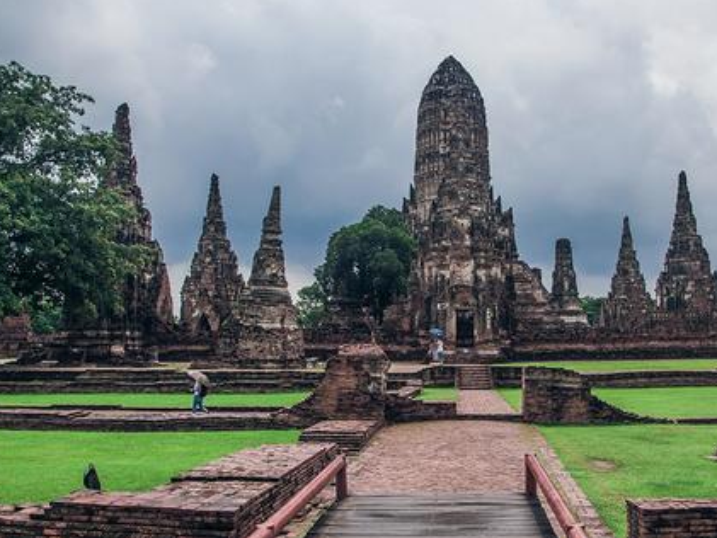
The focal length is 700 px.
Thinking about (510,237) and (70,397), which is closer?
(70,397)

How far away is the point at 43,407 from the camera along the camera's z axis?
627 inches

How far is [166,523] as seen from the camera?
5.84m

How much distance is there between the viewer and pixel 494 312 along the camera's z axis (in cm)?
3076

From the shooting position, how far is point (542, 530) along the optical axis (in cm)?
628

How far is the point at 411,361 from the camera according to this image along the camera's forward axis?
32.1 metres

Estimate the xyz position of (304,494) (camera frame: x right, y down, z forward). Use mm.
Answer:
(-464, 1966, 6122)

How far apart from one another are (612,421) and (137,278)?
24022mm

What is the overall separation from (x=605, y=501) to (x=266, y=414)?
8.36 m

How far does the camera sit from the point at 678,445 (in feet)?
36.9

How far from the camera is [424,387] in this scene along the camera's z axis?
23.2 metres

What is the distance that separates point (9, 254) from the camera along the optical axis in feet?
81.9

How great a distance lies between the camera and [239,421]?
14.0 m

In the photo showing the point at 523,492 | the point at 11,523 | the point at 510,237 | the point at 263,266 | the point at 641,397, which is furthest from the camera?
the point at 510,237

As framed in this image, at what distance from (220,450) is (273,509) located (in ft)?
15.9

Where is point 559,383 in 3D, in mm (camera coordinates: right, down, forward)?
(4315, 2470, 14585)

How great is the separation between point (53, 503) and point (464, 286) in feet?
82.9

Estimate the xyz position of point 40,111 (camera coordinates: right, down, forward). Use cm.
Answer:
(-1155, -575, 2671)

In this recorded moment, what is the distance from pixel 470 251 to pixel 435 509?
2453 centimetres

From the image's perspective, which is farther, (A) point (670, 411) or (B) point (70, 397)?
(B) point (70, 397)

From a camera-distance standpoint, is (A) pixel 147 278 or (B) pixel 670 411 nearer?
(B) pixel 670 411

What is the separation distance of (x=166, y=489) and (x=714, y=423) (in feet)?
38.0

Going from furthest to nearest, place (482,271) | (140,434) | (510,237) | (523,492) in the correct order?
1. (510,237)
2. (482,271)
3. (140,434)
4. (523,492)
